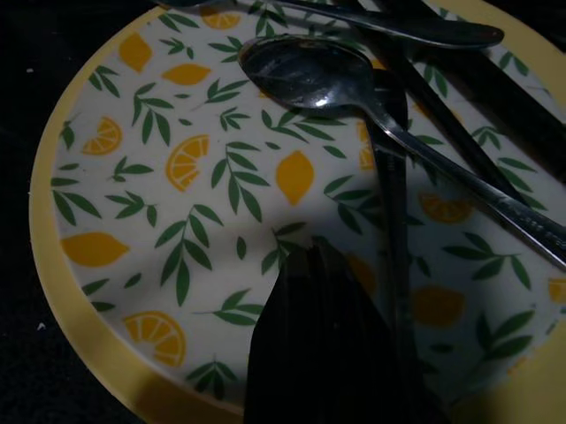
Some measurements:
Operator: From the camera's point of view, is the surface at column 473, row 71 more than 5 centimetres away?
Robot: Yep.
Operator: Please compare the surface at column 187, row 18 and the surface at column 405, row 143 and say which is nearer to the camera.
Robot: Pretty sure it's the surface at column 405, row 143.
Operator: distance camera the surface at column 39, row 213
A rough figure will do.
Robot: Depth: 11 centimetres.
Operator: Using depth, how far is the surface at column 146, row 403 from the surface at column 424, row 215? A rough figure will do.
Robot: About 9 centimetres, straight-line.
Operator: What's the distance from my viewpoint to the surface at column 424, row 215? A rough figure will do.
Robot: It's roughly 11 centimetres from the lens.
